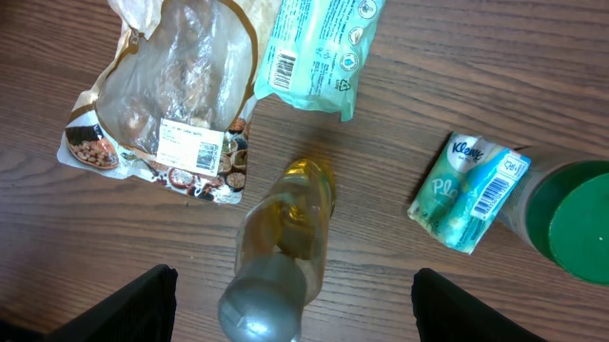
Question: How much lateral travel brings the tool tip in line with the mint packet @ (479, 170) (millimeters)?
Answer: 115 millimetres right

Question: In the gripper frame, what is the left/right and up/down move toward the barcode @ (286, 56) (millimeters)?
Answer: 12 millimetres left / 53 millimetres up

Question: Looking at the image, how far left or right of the fingertips is the green-lidded jar @ (555, 212) (millimeters)?
Answer: 135 millimetres right

